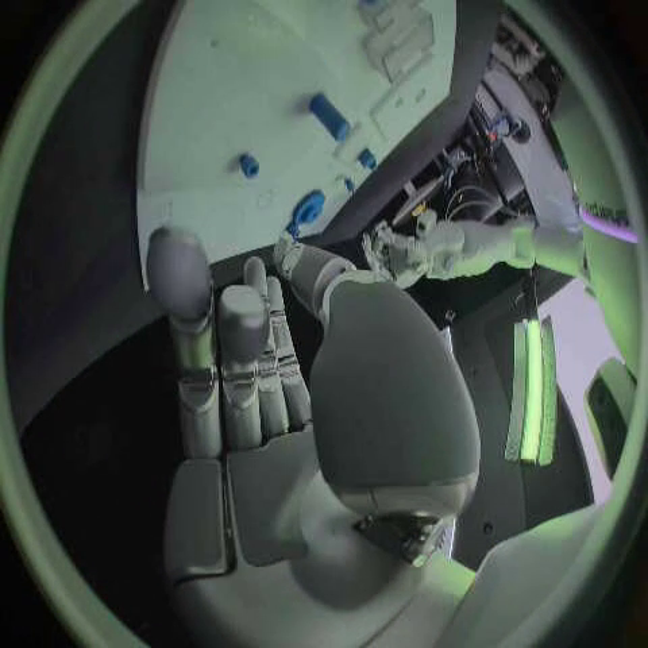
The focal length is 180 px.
From the camera, how far is the gear seen at x=307, y=211? Report lengths in centimetres.
=> 27.0 cm
Tell me which of the point at x=263, y=172 and the point at x=411, y=195 sits nearer to the lens.
=> the point at x=263, y=172
So how far away from us is the point at x=184, y=211 in this picture? Report lengths in centimetres.
=> 12.3 cm
What is the range offset of the point at x=243, y=226 behind the point at x=267, y=172? Report lengths in centimetres.
=> 4.7 cm
If you stretched a string from the gear seen at x=307, y=211 straight to the point at x=263, y=172, how long would it be? Report lengths in centimetres.
=> 12.0 cm
Find the depth of the point at x=409, y=205. Report lengths in centimetres.
=> 142.6 cm
What is the depth value of the point at x=311, y=200? Report lengths in centimetres.
=> 25.4 cm
